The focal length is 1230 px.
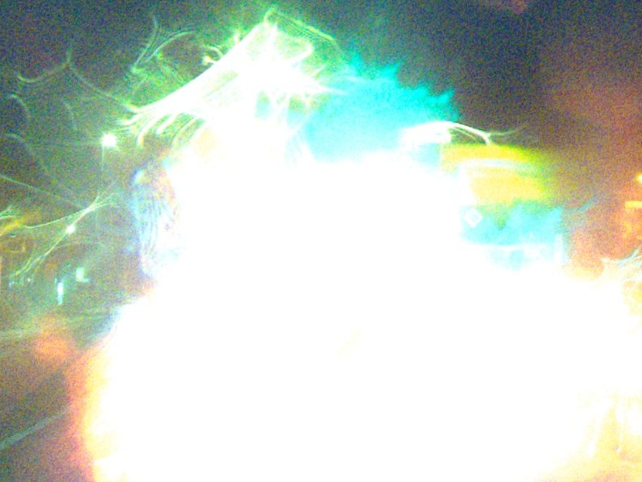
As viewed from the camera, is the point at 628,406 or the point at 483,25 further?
the point at 483,25

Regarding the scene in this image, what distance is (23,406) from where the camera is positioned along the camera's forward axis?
14.8 metres

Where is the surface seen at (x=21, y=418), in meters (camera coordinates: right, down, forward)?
(-3.25, 1.85, 13.60)

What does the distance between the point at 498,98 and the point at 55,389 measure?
34955 millimetres

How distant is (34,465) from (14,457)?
1.69 feet

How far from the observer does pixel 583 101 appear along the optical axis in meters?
49.0

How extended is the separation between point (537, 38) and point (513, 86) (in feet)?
6.68

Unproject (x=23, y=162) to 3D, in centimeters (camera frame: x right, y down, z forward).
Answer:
(-1500, -379, 6337)

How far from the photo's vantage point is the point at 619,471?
9911 mm

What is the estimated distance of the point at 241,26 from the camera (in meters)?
23.5

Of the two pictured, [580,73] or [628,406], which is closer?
[628,406]

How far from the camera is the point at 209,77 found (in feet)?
77.8

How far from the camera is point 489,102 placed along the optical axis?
49.5 meters

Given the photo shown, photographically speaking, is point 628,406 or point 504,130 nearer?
point 628,406

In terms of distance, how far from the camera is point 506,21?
4895 centimetres

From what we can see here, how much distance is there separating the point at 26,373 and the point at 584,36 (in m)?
33.7

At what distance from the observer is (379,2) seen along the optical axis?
221 inches

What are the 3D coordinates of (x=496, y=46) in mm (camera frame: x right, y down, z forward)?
(7056, -7456, 49177)

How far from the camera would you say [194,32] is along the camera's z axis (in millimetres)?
23577

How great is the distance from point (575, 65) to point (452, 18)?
5.26 metres

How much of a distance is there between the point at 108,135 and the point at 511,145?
35.7 metres
